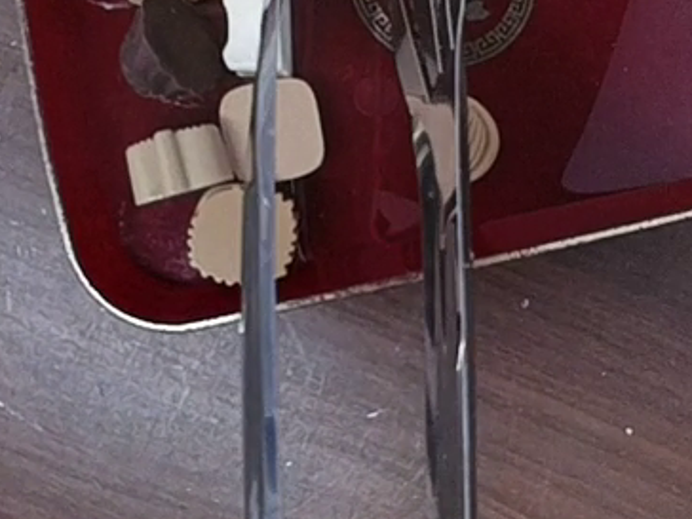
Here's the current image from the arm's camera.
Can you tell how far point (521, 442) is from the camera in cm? Approx. 20.0 cm
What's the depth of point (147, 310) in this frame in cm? Approx. 17.2 cm
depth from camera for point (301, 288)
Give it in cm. Approx. 17.3 cm
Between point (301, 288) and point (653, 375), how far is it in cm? Approx. 12.2 cm
